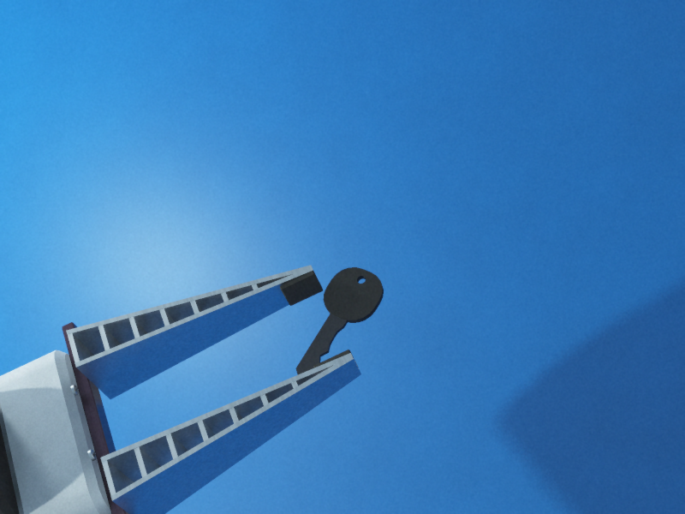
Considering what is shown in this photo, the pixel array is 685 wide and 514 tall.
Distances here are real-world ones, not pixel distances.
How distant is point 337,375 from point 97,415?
0.11 m

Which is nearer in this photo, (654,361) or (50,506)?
(50,506)

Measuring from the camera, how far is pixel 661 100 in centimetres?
77.2

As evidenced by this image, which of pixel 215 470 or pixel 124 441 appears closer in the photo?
pixel 215 470

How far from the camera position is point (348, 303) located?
0.47 metres

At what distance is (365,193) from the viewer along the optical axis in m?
0.83

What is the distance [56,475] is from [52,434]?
0.063ft

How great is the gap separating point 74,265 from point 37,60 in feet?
0.77

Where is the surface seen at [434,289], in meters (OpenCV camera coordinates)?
(0.069, 0.025, 0.782)

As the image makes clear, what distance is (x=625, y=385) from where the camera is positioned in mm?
708

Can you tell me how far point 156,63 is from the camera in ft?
3.15

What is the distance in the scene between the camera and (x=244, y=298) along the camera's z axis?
472mm

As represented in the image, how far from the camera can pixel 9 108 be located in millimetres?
1005

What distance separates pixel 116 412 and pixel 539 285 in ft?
1.16

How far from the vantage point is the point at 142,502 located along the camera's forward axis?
17.36 inches

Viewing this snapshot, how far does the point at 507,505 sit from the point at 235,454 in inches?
12.26

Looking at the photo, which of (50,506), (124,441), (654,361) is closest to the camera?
(50,506)

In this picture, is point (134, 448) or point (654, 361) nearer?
point (134, 448)

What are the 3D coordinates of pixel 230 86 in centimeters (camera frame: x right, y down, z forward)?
(-9.9, -15.1, 91.9)

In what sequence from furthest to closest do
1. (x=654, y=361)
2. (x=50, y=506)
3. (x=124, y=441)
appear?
(x=124, y=441) > (x=654, y=361) > (x=50, y=506)

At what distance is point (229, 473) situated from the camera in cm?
78.8

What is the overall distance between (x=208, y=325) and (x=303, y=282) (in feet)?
0.16

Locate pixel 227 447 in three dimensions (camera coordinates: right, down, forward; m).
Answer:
(-0.049, 0.082, 0.445)
